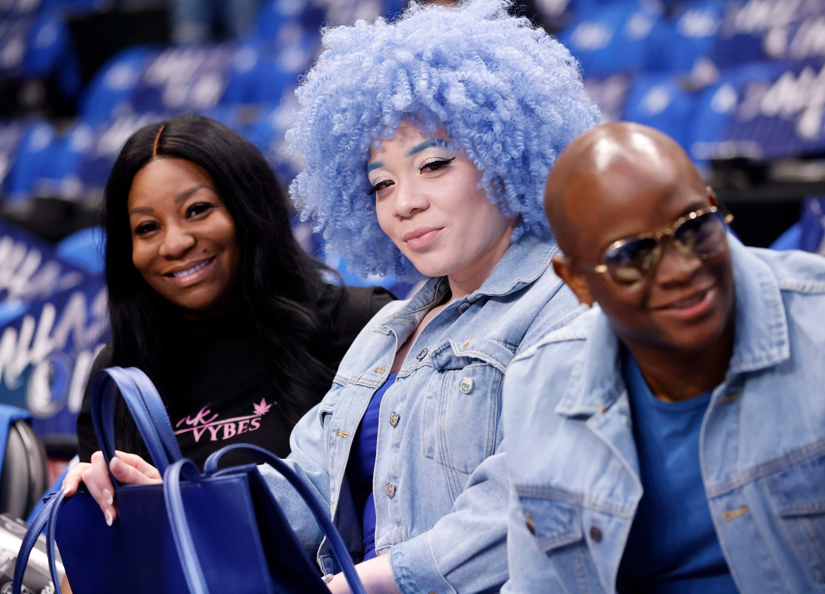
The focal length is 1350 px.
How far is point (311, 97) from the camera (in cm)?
156.2
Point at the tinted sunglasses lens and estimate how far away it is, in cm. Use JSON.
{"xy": [631, 260], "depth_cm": 104.9}
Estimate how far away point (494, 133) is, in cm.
142.5
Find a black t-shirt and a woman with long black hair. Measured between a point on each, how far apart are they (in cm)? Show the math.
Black t-shirt: pixel (231, 384), depth ≈ 176.7 cm
Woman with long black hair: pixel (215, 293), depth ≈ 179.9 cm
Gap in the image plane ≈ 12.1 cm
Depth gap = 179.9 - 176.7 = 3.2 cm
Distance = sqrt(gap in the image plane^2 + depth gap^2) = sqrt(12.1^2 + 3.2^2) = 12.5 cm
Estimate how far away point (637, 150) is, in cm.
106.0
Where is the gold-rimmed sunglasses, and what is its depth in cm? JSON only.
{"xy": [651, 245], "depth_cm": 104.6}
